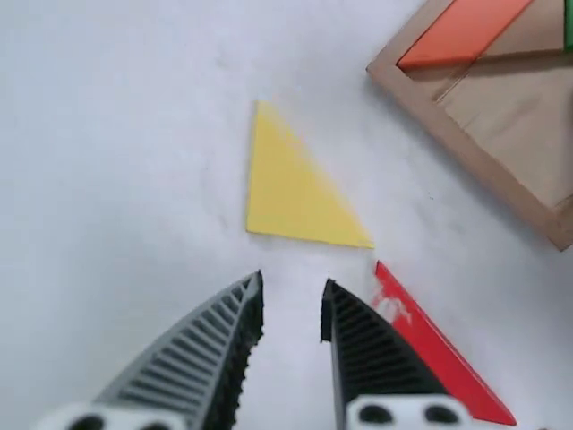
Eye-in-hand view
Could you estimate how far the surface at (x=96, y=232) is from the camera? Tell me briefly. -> 23.7 centimetres or so.
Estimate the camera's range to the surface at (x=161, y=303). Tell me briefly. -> About 23.1 centimetres from the camera.
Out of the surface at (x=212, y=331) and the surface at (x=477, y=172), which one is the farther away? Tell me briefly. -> The surface at (x=477, y=172) is the more distant one.
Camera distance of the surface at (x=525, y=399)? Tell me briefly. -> The camera is 18.8 centimetres from the surface at (x=525, y=399).
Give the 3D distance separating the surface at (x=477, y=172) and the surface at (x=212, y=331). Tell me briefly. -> 13.8 centimetres
